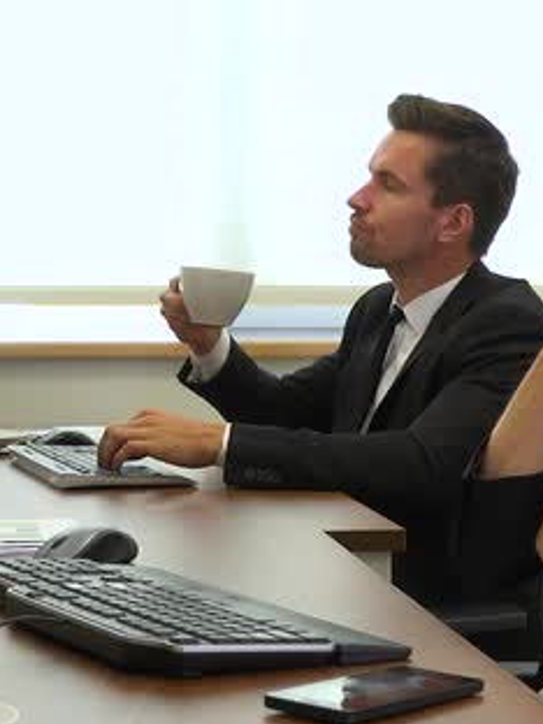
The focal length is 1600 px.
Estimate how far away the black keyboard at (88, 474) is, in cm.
210.9
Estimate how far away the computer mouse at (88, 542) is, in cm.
141.3
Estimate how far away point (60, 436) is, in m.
2.452
